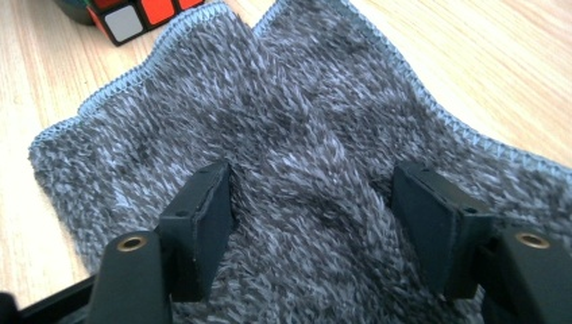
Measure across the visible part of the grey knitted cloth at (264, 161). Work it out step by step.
Real size ≈ 16.8 cm
Opposite edges: (31, 161), (548, 161)
Size in the image = 548 − 31 = 517 px
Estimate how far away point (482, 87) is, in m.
0.142
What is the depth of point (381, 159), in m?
0.100
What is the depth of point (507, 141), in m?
0.127
